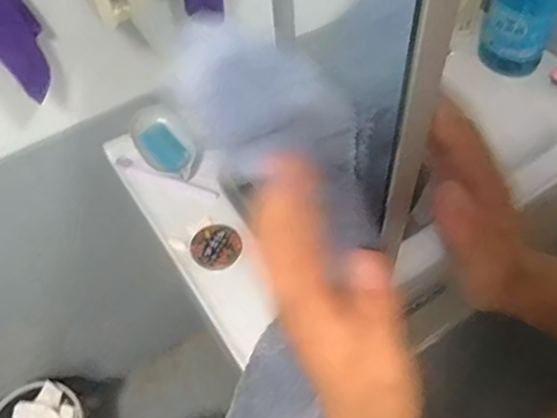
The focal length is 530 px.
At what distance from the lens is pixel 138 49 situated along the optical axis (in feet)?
2.60

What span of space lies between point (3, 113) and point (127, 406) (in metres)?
0.93

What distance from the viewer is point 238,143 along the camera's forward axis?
218mm

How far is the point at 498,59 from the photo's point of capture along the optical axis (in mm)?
944

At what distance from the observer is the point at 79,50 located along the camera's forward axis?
0.76 m

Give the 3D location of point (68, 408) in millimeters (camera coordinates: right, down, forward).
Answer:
(-456, 436, 1182)

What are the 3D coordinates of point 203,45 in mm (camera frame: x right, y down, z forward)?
(-29, -64, 210)

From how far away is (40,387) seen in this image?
47.28 inches

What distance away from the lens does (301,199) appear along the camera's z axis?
0.22m

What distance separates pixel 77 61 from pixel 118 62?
5.7 cm

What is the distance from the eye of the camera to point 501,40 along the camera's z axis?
0.92 meters

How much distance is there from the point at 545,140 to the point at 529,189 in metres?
0.10

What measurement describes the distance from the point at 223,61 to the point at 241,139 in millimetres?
31

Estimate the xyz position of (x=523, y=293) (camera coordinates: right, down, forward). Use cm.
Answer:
(13.7, 4.7, 29.2)

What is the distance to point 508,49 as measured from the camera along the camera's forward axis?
0.92 meters

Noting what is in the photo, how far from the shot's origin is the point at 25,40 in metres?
0.66

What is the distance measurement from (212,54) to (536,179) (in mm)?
937
